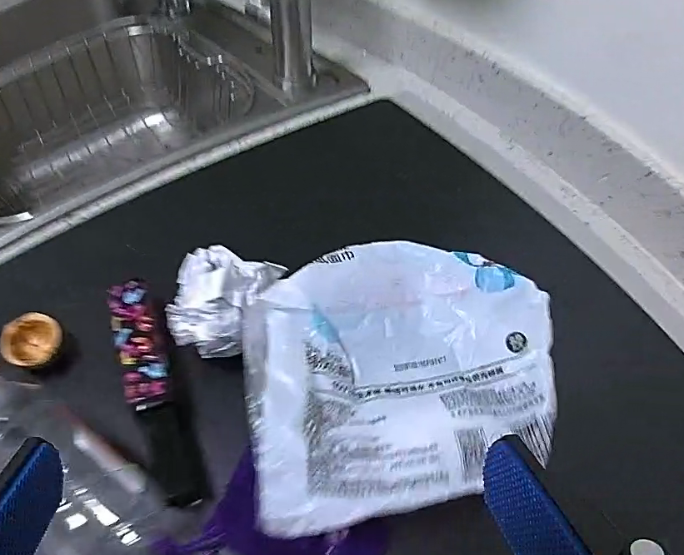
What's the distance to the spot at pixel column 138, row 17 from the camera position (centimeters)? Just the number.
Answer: 57.7
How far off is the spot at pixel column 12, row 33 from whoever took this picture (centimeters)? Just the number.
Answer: 73.5
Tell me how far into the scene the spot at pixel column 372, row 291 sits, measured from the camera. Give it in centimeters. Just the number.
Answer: 23.4
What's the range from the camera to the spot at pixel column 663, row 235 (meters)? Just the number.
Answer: 0.311
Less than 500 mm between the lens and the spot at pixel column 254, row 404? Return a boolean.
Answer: True
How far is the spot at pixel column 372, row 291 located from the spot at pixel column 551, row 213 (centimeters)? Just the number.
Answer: 18.8
